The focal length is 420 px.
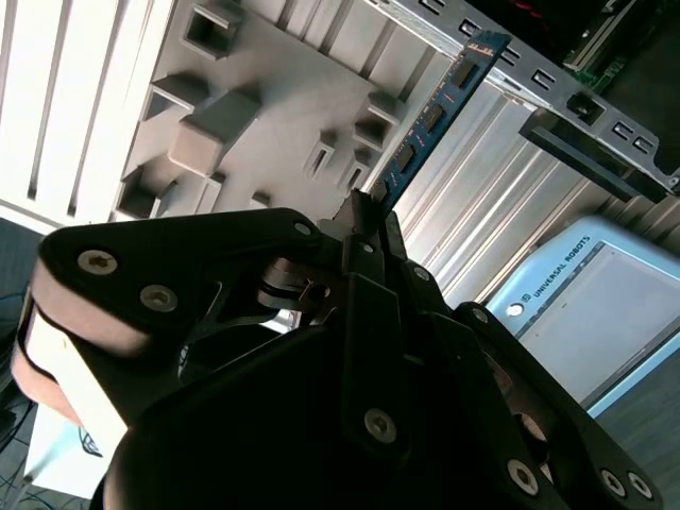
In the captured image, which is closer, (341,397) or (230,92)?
(341,397)

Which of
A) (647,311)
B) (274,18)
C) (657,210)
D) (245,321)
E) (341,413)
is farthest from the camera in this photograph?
(647,311)

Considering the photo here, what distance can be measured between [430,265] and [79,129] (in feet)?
1.220

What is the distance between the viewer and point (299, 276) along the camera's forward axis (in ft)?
0.372

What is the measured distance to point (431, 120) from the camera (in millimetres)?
152

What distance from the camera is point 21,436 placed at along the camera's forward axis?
5.999 ft

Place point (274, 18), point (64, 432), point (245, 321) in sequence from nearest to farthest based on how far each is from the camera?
point (245, 321) < point (274, 18) < point (64, 432)

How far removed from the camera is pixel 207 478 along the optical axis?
5.5 centimetres

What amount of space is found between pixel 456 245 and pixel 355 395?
1.301 feet

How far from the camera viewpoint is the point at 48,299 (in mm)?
74

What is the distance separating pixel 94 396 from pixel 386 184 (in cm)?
12.1

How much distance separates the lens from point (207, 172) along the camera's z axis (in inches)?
10.16

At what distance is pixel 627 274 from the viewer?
0.432 m

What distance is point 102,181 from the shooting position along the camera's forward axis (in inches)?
16.33

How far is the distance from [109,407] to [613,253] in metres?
0.468

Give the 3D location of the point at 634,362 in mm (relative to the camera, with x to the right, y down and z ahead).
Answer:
(366, 138, 515)

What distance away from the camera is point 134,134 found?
387 mm

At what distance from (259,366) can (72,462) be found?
7.172 ft

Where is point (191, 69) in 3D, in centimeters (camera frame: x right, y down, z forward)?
(-12.5, -15.5, 35.6)

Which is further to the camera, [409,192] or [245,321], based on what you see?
[409,192]

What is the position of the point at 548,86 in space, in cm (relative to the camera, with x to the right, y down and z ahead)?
(10.3, -8.1, 20.5)

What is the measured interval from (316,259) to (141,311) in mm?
52

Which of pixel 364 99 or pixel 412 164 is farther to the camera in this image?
pixel 364 99
